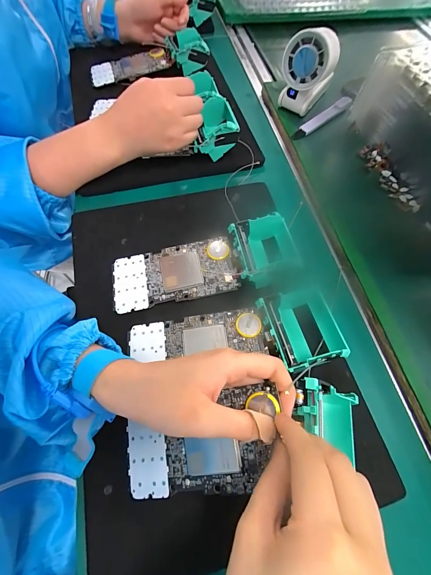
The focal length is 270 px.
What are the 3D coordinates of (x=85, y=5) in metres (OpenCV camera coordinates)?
(-0.237, -0.514, 0.468)

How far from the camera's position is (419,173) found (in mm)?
339

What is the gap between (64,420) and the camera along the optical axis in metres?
0.199

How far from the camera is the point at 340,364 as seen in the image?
25.8cm

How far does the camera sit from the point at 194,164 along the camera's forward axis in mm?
361

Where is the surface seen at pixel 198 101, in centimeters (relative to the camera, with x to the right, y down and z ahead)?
(-2.1, -22.3, 31.3)

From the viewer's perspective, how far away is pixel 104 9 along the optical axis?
45.4cm

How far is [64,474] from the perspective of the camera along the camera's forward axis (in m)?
0.332

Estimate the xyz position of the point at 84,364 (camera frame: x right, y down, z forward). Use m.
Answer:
(-0.097, 0.057, 0.198)

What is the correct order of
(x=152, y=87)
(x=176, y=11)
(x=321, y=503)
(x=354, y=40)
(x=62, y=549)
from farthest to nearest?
(x=354, y=40) → (x=176, y=11) → (x=62, y=549) → (x=152, y=87) → (x=321, y=503)

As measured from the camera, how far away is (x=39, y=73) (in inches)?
13.94

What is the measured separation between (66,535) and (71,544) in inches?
0.56

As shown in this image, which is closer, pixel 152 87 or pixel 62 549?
pixel 152 87

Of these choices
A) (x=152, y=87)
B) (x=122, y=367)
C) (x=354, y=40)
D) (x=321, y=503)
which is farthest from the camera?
(x=354, y=40)

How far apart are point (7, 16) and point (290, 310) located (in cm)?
46.7

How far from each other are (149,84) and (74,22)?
337 mm

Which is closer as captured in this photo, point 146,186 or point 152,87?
point 152,87

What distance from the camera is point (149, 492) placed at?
207 mm

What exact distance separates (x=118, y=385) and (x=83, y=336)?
0.183 feet

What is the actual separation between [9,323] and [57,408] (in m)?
0.075

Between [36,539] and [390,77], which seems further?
[390,77]

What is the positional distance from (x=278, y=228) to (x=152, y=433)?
23.8 centimetres

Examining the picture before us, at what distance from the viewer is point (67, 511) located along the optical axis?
330 millimetres
